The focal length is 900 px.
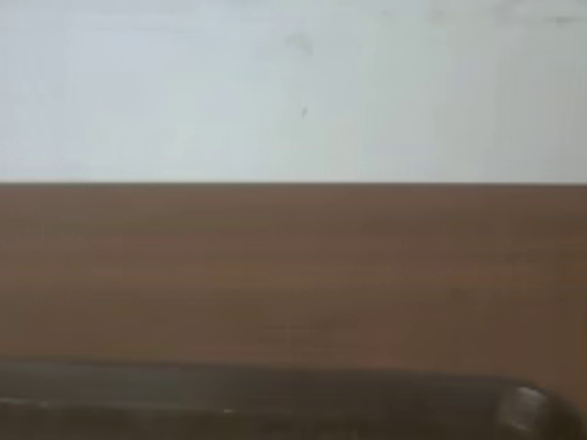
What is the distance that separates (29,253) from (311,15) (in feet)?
0.746

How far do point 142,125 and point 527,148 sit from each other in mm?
263

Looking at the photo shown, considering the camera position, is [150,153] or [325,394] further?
[150,153]

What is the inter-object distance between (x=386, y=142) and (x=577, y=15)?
15.1cm

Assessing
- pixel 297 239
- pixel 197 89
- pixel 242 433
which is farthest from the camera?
pixel 197 89

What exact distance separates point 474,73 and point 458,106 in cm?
2.5

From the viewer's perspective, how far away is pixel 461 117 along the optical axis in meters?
0.604

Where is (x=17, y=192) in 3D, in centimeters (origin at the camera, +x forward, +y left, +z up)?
(65.3, 18.4, 1.8)

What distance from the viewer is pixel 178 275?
0.527 m

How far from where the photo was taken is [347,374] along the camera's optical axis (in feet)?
1.301

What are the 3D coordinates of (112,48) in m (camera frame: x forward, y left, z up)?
(0.620, 0.114, 0.111)

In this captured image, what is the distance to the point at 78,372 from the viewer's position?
42.4 centimetres

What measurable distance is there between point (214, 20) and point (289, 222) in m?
0.139

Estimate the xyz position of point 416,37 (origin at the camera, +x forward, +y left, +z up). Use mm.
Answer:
(586, -81, 118)

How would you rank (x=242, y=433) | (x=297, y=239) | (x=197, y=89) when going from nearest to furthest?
(x=242, y=433) < (x=297, y=239) < (x=197, y=89)

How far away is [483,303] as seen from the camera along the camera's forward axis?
475 mm

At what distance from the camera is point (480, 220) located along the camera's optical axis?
56.6 cm

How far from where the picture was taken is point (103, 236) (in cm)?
57.9

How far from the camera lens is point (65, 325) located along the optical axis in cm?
48.7

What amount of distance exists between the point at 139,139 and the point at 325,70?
13.8 cm

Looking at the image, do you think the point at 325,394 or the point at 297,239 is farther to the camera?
the point at 297,239

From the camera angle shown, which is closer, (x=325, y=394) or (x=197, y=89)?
(x=325, y=394)

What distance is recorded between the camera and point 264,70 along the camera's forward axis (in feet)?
2.004
